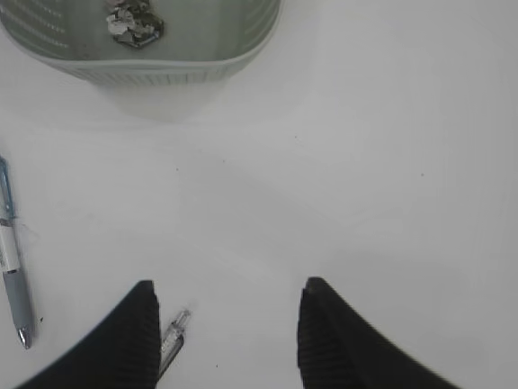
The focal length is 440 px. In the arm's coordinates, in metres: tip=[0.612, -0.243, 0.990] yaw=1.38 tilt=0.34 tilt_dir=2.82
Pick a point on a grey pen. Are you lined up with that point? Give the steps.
Grey pen: at (173, 339)
Going straight down, the gripper lands at: (210, 208)
Error right in the image ≈ -0.028 m
Error up in the image ≈ -0.092 m
Image right, in the arm's axes = (cos(yaw), sin(yaw)) = (cos(1.38), sin(1.38)) = (0.190, 0.982)
Image up, in the arm's axes = (-sin(yaw), cos(yaw)) = (-0.982, 0.190)
Move = error right × image right + error up × image up = -0.028 × (0.190, 0.982) + (-0.092) × (-0.982, 0.190) = (0.085, -0.045) m
Target = tip + move = (0.612, -0.243) + (0.085, -0.045) = (0.697, -0.288) m
Length of the move = √(0.085² + (-0.045)²) = 0.096 m
Lined up (within 0.02 m)? 0.096 ≥ 0.02, so no
